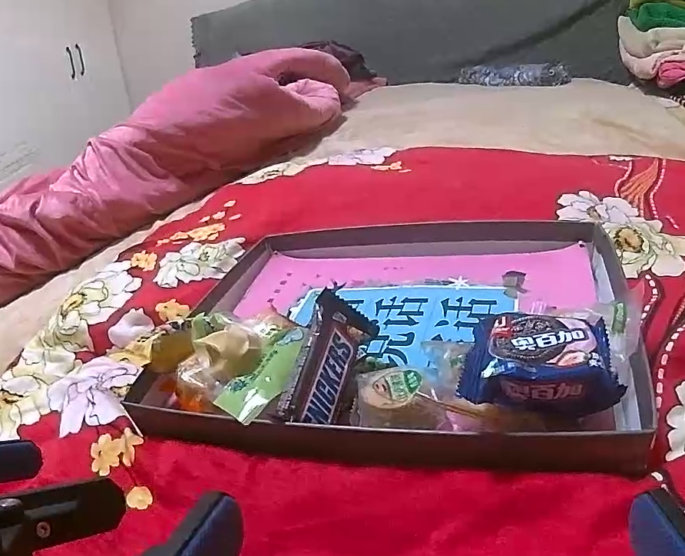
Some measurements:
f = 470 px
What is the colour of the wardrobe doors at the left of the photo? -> The wardrobe doors are white.
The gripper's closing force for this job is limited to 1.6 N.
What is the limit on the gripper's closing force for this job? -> The gripper's closing force is limited to 1.6 N.
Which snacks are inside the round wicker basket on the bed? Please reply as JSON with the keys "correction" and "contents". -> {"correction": "The container is a dark shallow box with straight sides, not a round wicker basket.", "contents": "Assorted wrapped snacks, including a Snickers bar"}
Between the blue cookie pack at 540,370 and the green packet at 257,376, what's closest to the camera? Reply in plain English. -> the blue cookie pack
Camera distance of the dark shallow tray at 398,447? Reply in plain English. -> Roughly 20.3cm.
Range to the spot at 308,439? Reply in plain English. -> Close to 21.9cm.
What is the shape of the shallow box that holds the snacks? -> The shallow box is rectangular.
